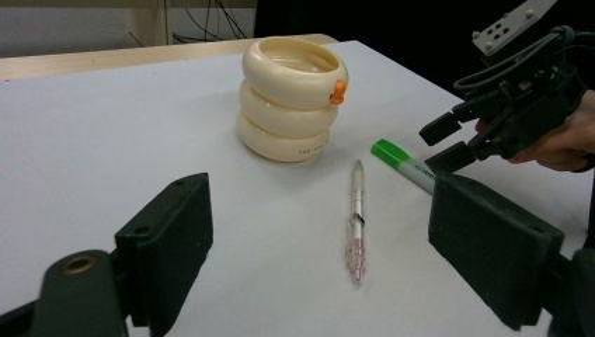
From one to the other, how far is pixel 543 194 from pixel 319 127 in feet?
1.025

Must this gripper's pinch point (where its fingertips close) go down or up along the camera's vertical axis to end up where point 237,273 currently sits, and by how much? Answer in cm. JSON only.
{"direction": "down", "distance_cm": 6.8}

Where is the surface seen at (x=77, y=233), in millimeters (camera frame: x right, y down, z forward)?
(-154, 46, 213)

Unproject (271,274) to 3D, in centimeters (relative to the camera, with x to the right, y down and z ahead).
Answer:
(-1.8, 7.8, 22.2)

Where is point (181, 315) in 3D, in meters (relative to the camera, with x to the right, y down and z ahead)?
(-0.071, 0.092, 0.188)

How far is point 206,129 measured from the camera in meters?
0.331

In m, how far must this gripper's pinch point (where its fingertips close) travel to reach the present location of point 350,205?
0.186

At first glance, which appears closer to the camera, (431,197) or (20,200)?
(20,200)

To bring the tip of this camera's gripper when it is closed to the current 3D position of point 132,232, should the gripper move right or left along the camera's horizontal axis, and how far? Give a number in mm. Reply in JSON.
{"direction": "left", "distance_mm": 46}

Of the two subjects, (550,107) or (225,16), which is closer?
(550,107)

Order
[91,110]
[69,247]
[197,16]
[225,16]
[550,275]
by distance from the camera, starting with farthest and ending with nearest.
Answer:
[197,16] → [225,16] → [91,110] → [69,247] → [550,275]

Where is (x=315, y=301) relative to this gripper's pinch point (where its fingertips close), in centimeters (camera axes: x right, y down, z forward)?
(0.3, 8.7, 10.1)

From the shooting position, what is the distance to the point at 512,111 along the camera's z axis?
260 mm

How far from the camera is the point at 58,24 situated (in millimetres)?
1894

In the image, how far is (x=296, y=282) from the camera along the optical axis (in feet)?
0.724

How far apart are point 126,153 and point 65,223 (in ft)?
0.274

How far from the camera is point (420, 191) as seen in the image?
329 mm

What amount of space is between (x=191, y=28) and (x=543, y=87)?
2.270 metres

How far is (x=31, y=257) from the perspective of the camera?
0.637 feet

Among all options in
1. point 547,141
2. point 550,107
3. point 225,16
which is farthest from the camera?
point 225,16

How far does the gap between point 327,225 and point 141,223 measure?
0.212 m

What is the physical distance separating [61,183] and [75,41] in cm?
206.3

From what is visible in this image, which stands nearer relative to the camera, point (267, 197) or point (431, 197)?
point (267, 197)

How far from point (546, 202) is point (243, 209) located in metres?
0.367

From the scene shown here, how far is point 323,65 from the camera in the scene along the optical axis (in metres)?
0.315

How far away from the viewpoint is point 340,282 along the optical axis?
0.749 feet

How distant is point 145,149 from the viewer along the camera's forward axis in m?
0.289
